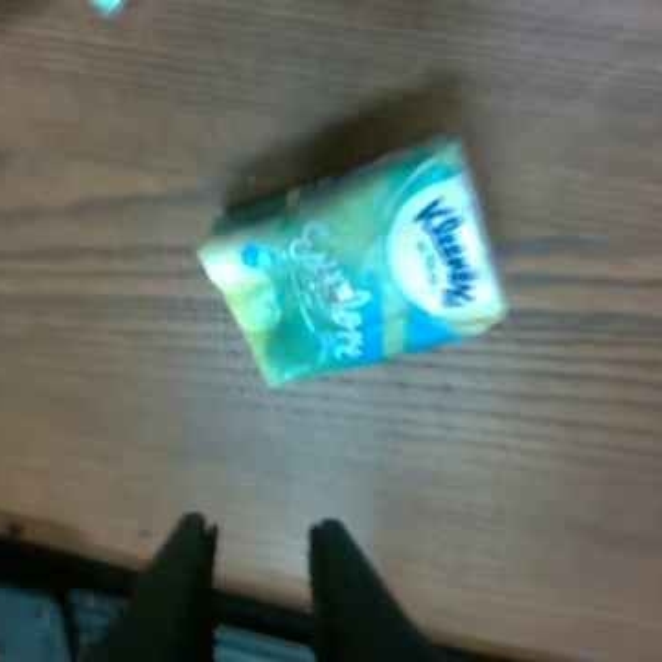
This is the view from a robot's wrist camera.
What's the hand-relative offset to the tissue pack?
right: 0.8 inches, then up: 0.6 inches, then forward: 3.0 inches
